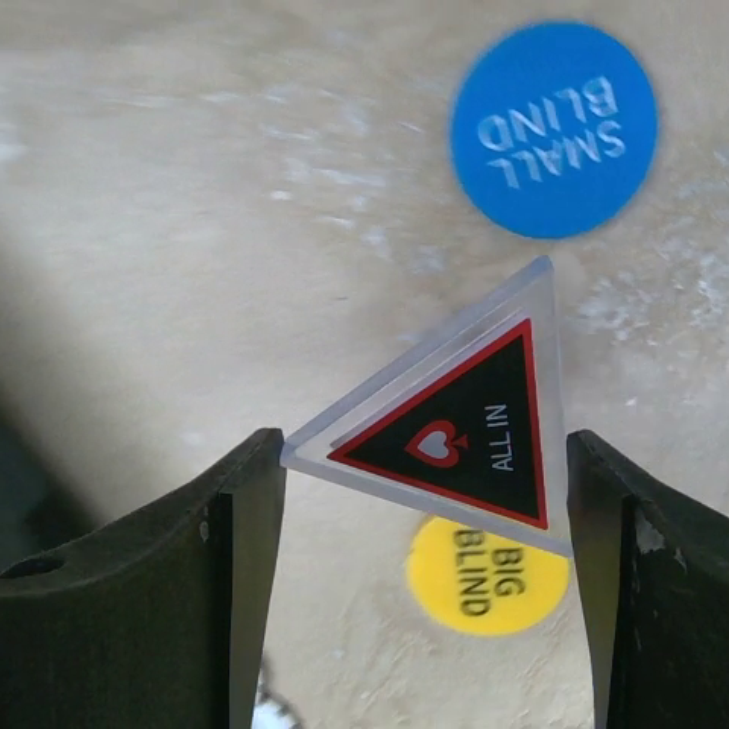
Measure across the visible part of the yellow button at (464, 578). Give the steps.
Actual span ≈ 4.9 cm
Edges: (407, 560), (554, 608)
Span in the image = sqrt((554 - 407)^2 + (608 - 560)^2) = 155 px
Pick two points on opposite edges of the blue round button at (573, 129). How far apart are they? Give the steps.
Actual span ≈ 5.0 cm
Edges: (450, 129), (656, 129)
Span in the image = 656 - 450 = 206 px
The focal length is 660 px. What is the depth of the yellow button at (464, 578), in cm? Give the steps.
Depth = focal length * actual span / span in the image = 660 * 4.9 / 155 = 20.9 cm
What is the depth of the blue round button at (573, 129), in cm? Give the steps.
Depth = focal length * actual span / span in the image = 660 * 5.0 / 206 = 16.0 cm
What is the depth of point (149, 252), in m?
0.180
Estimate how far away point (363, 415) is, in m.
0.151
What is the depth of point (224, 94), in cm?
16.5
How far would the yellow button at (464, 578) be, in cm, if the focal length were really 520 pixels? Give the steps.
Depth = focal length * actual span / span in the image = 520 * 4.9 / 155 = 16.4 cm
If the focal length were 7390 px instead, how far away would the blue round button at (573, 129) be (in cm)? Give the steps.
Depth = focal length * actual span / span in the image = 7390 * 5.0 / 206 = 179.4 cm
